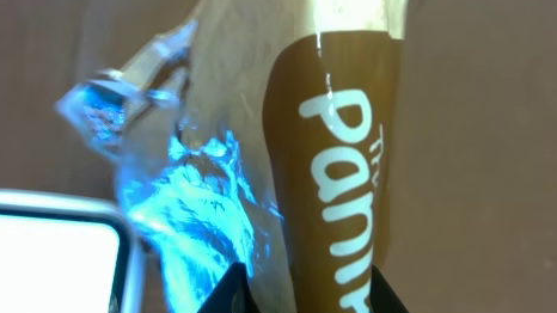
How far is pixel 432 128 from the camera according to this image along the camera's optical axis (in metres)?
0.221

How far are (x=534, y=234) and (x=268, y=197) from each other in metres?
0.277

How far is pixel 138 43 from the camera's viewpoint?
0.205 m

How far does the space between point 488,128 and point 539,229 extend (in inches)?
4.13

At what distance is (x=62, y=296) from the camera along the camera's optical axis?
7.10 inches

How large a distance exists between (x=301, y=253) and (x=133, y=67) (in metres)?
0.179

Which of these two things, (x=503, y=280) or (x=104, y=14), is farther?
(x=503, y=280)

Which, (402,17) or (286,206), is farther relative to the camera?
(402,17)

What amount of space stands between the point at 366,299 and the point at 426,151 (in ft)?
0.585

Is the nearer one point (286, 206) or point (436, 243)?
point (286, 206)

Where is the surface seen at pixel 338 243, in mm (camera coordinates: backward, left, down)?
(-64, -10, 14)

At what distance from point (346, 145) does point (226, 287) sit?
4.0 centimetres

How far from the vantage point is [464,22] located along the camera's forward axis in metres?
0.183

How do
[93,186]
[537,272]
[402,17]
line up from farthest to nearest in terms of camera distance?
[537,272] > [93,186] > [402,17]

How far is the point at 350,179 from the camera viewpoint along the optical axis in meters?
0.062

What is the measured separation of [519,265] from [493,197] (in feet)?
0.269

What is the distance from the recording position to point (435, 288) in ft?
1.014

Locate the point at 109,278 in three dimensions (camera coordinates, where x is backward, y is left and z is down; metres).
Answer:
(-0.191, 0.079, 0.058)

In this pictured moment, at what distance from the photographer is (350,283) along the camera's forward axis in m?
0.066

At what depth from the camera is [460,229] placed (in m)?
0.268

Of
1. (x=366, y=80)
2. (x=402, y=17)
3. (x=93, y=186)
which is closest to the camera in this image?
(x=366, y=80)

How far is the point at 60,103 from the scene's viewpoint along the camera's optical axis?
230 millimetres

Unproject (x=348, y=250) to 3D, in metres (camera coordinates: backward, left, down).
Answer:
(-0.065, -0.012, 0.016)
